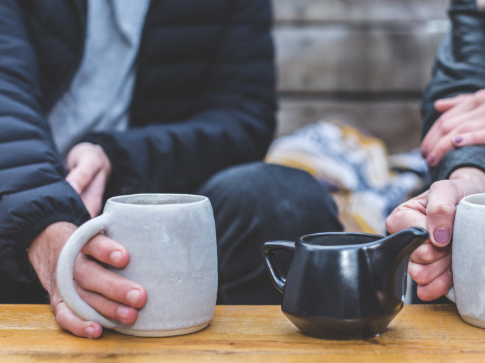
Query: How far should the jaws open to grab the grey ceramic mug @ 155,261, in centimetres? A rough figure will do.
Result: 12 centimetres.
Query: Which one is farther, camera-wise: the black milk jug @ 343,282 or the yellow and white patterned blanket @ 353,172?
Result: The yellow and white patterned blanket.
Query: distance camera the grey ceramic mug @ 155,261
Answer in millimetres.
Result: 586 millimetres.
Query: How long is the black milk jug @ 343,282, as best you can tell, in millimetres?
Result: 116 millimetres.
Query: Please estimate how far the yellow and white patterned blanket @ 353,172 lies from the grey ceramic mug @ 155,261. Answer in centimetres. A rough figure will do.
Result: 86 centimetres.
